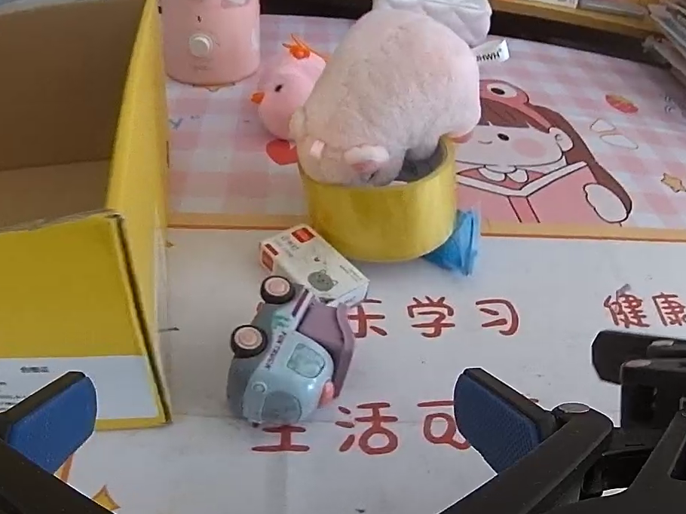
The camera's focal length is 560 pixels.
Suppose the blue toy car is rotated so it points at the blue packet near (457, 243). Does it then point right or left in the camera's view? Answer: Right
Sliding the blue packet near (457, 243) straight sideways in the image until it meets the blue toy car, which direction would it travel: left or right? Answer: Left
